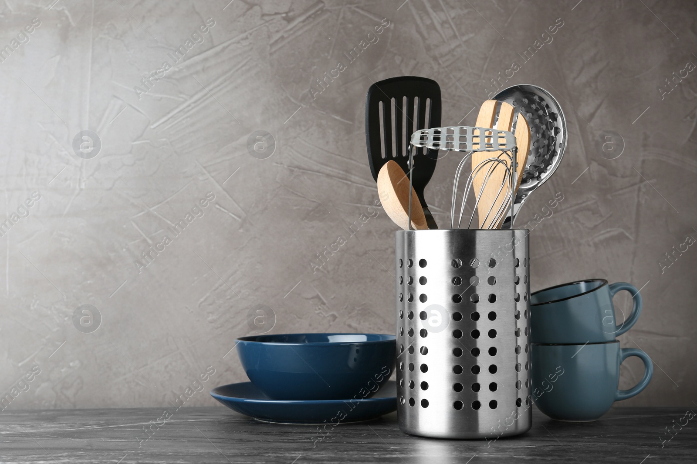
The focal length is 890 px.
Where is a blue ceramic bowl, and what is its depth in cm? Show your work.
Location: (318, 364)
Edges: (242, 364), (393, 364)
Size in pixels = 393 - 242 = 151 px
Real size ~ 13.6 cm
Distance = focal length * real size / size in pixels = 890 * 13.6 / 151 = 80.2 cm
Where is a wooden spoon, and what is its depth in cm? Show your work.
Location: (498, 170)
Edges: (488, 227), (507, 103)
Size in pixels = sqrt((507 - 488)**2 + (227 - 103)**2) = 125 px
Real size ~ 11.3 cm
Distance = focal length * real size / size in pixels = 890 * 11.3 / 125 = 80.5 cm
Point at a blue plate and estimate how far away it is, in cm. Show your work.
Location: (305, 408)
Edges: (211, 394), (396, 408)
Size in pixels = sqrt((396 - 211)**2 + (408 - 394)**2) = 186 px
Real size ~ 16.8 cm
Distance = focal length * real size / size in pixels = 890 * 16.8 / 186 = 80.4 cm
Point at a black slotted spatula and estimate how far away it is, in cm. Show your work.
Location: (399, 126)
Edges: (396, 77), (429, 227)
Size in pixels = sqrt((429 - 396)**2 + (227 - 77)**2) = 154 px
Real size ~ 14.4 cm
Distance = focal length * real size / size in pixels = 890 * 14.4 / 154 = 83.2 cm
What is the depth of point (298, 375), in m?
0.794
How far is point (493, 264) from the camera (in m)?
0.738
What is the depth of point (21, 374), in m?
0.939
